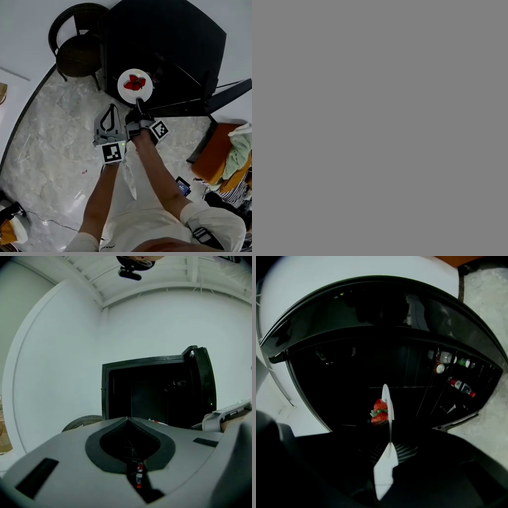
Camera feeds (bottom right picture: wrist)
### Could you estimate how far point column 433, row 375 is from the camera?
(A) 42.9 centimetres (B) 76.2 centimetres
A

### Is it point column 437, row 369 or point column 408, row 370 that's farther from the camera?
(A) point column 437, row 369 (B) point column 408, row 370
B

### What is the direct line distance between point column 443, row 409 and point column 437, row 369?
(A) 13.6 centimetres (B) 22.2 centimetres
B

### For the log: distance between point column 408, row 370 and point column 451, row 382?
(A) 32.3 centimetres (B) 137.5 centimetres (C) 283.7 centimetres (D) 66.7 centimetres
A

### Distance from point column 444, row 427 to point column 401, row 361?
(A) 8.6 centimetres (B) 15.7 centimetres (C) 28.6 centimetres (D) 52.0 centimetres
D

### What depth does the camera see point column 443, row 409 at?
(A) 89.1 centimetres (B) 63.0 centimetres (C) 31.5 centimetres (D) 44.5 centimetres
C

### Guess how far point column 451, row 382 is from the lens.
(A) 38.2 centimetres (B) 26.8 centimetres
A

